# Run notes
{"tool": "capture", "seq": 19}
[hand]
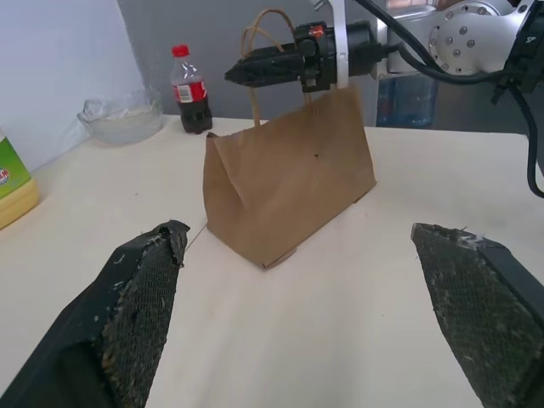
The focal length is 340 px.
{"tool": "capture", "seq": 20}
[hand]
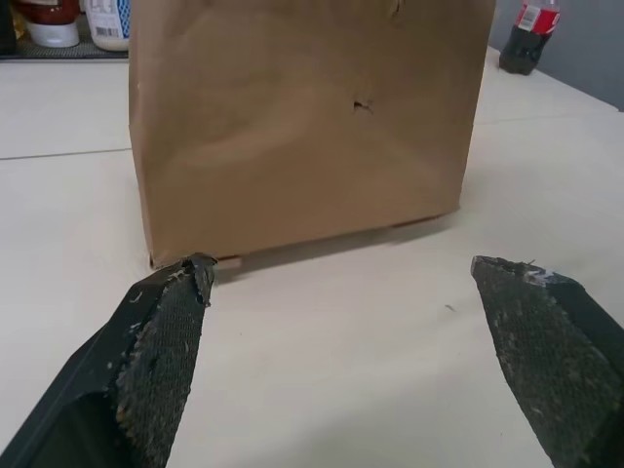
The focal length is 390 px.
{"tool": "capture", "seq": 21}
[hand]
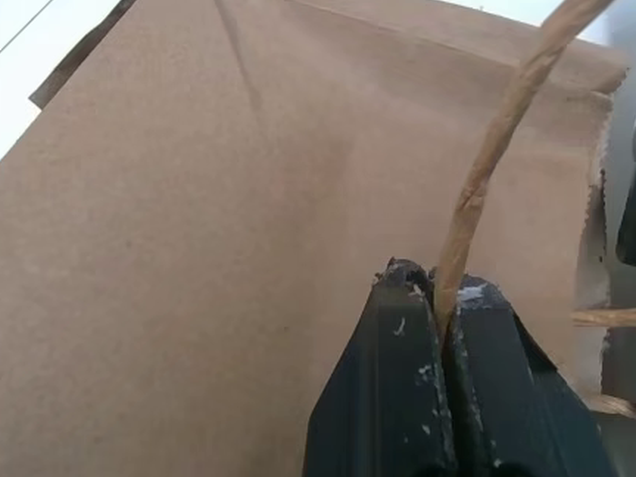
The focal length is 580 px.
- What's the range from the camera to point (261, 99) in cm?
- 14.5 centimeters
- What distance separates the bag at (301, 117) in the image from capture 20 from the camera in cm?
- 19.7 centimeters
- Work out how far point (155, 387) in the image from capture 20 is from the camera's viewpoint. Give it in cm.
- 6.8 centimeters
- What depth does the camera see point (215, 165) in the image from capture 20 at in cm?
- 19.2 centimeters
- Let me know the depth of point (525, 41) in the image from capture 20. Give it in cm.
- 60.0 centimeters
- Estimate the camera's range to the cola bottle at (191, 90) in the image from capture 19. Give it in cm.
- 60.2 centimeters
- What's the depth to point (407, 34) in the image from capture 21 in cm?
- 15.9 centimeters
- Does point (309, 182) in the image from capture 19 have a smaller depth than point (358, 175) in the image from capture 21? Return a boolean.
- false
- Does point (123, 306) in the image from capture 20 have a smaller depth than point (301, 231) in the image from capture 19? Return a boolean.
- true
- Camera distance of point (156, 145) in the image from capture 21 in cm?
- 13.3 centimeters
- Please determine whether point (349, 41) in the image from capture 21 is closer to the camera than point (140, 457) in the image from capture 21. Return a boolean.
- false
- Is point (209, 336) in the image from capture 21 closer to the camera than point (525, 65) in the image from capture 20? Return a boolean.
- true
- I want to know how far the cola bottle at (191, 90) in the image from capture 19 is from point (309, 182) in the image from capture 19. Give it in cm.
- 34.8 centimeters
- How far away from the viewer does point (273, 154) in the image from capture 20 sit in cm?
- 20.0 centimeters
